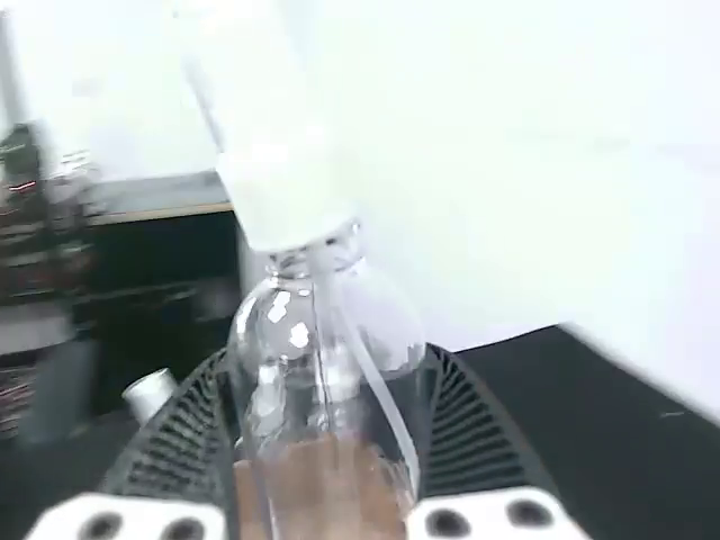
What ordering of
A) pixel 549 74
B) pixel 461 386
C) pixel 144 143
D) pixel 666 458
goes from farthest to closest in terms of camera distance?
pixel 144 143 → pixel 549 74 → pixel 666 458 → pixel 461 386

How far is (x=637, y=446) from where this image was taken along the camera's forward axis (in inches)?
15.85

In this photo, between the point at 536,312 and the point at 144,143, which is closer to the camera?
the point at 536,312

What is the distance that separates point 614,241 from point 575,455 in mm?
233

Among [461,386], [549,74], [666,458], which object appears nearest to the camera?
[461,386]

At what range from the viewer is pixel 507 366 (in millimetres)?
505

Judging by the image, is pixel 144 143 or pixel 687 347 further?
pixel 144 143

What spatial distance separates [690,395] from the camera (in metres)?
0.452

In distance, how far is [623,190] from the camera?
50.2cm

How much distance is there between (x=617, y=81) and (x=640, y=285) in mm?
199

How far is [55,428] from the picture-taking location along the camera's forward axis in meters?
0.424

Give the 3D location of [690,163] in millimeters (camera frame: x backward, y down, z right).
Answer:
(-439, -92, 277)

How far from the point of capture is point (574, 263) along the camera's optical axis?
0.571m

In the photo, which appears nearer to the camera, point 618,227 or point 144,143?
point 618,227

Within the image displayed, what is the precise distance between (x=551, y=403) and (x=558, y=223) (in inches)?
8.63

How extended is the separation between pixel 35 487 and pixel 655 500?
0.444 m

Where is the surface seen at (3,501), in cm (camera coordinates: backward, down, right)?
(-35.8, 16.5, -26.0)

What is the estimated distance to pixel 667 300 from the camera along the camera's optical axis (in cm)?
48.6

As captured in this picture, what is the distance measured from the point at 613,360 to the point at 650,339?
44 millimetres

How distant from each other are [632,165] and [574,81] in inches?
4.26

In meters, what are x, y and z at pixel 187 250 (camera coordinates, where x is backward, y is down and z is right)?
(-1.683, -0.067, -0.601)

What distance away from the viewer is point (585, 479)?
0.375 m

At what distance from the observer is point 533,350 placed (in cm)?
52.7
